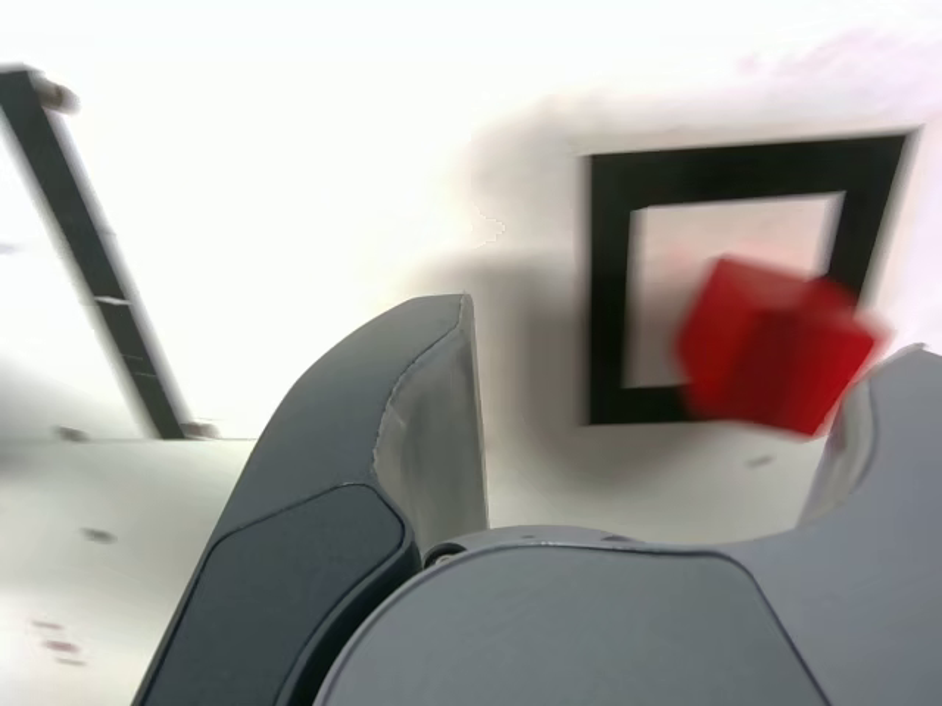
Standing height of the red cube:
4.4 centimetres
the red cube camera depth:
16.2 centimetres
